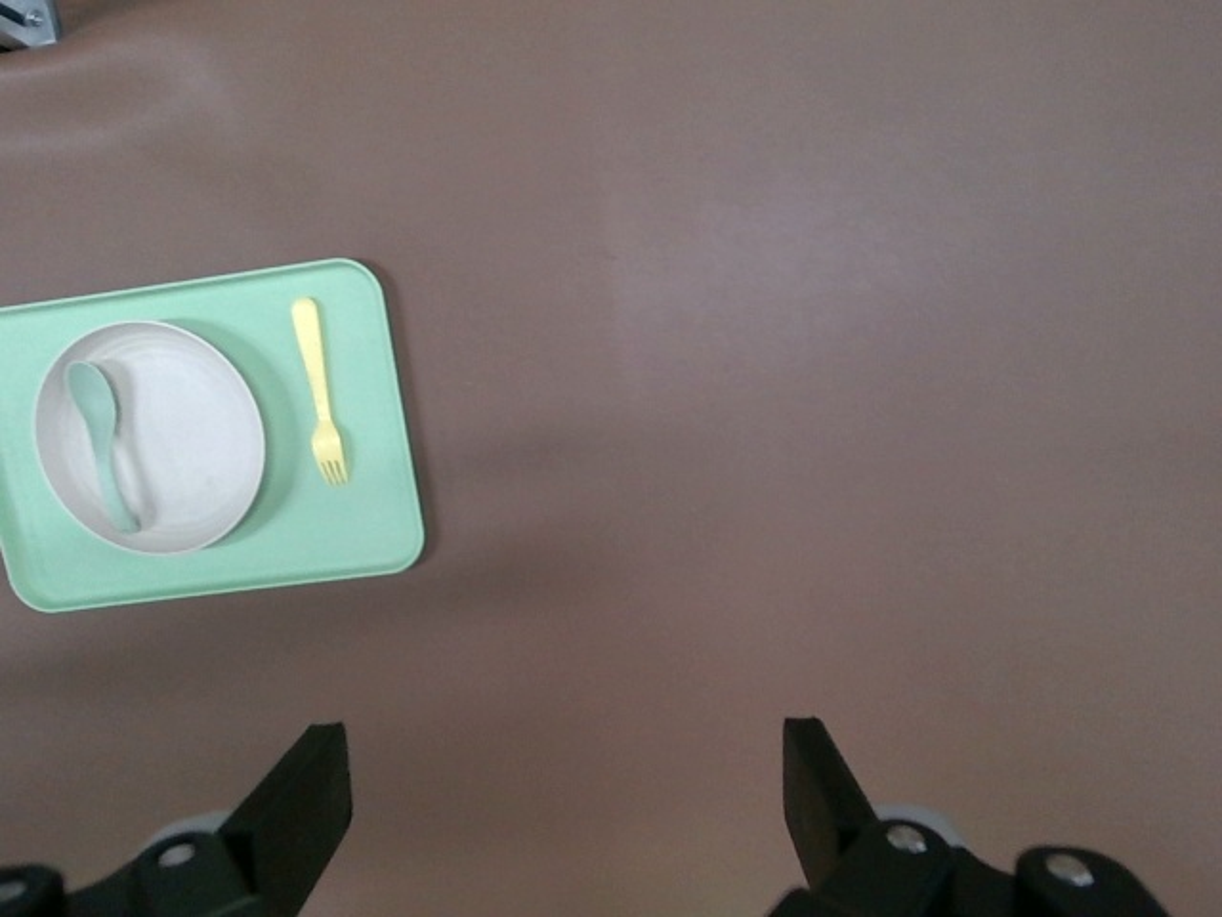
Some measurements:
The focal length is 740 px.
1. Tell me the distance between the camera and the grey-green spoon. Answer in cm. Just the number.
61.6
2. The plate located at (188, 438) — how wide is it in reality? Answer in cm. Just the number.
19.0
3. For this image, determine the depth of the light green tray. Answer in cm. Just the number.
64.2
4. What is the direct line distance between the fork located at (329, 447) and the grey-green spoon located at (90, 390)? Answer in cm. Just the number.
20.6
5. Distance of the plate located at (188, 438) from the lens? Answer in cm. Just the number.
63.1
